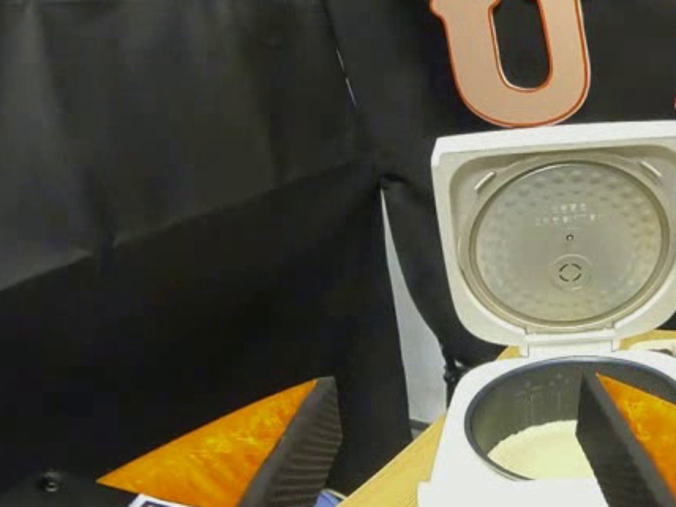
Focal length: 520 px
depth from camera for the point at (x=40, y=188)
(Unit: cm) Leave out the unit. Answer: 58.9
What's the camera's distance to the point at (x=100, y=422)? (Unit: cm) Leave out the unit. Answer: 68.3
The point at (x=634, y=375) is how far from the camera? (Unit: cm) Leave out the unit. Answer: 43.7
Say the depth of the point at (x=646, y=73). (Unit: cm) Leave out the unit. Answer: 61.1
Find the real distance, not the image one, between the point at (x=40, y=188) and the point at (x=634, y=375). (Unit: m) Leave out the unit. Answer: 0.745
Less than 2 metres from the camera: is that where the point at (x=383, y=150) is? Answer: Yes.
